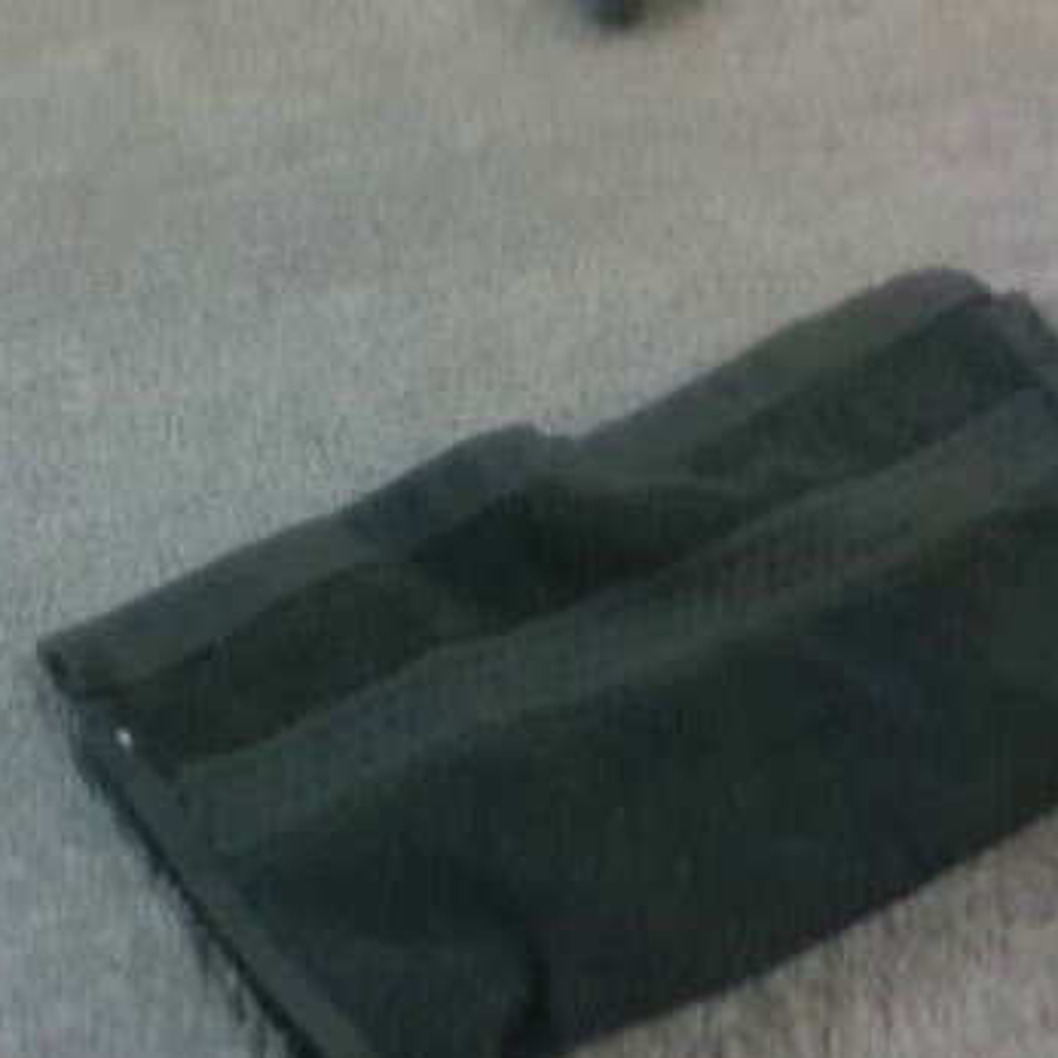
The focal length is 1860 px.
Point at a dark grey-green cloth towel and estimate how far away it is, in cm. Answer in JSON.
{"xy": [551, 735], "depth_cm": 40.9}
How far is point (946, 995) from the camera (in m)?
0.41
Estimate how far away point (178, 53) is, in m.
0.49
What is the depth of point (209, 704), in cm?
40.6
